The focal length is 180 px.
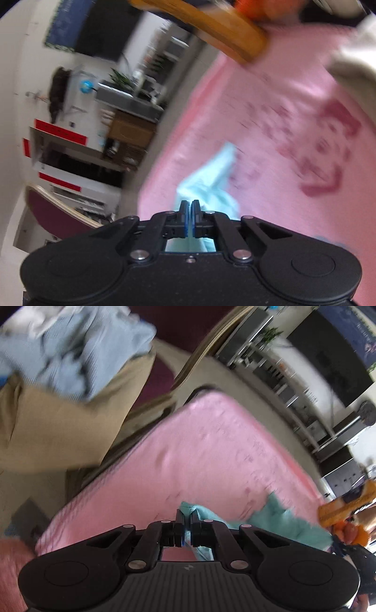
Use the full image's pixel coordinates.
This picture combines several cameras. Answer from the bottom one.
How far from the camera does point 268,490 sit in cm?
40.4

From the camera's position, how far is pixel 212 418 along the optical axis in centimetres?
42.3

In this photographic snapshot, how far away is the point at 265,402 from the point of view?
1.989m

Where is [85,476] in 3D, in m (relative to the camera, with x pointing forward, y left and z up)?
(0.226, 0.153, -0.005)

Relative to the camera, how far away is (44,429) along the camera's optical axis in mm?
134

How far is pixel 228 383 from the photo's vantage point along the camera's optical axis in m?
1.682

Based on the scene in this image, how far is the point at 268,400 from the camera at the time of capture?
6.757 ft

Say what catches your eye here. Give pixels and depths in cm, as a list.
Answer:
- pink worktop (200,457): 33.4 cm
- light blue garment (77,353): 15.1 cm

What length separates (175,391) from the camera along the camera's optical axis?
0.409 metres

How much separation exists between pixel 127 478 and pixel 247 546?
0.201 m

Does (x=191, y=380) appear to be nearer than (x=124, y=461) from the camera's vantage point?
No

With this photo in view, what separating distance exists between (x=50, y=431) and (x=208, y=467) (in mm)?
268

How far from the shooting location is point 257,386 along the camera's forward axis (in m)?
1.996

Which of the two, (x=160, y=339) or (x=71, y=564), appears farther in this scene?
(x=160, y=339)

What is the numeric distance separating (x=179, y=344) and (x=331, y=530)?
79.8cm

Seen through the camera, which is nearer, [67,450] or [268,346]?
[67,450]

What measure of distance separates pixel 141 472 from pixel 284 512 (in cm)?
27.0

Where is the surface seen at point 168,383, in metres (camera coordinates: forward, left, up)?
(0.361, 0.049, 0.203)
